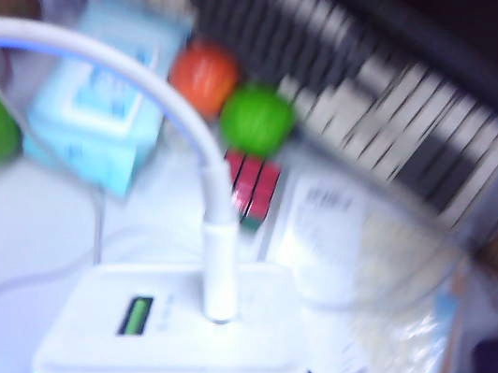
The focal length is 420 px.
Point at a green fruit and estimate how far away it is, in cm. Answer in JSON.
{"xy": [257, 120], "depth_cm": 42.1}
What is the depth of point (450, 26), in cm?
31.9
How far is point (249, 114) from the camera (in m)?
0.423
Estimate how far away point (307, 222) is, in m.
0.459
